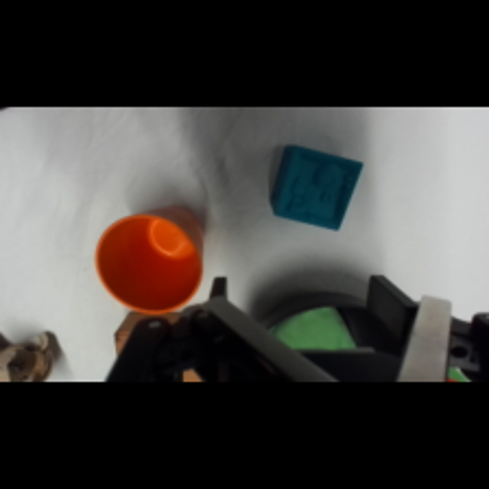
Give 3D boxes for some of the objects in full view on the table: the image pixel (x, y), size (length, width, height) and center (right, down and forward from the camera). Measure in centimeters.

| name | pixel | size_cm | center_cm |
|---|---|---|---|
| orange cup | [149, 263] | [7.8, 7.5, 7.9] | [-6.9, 0.6, 23.2] |

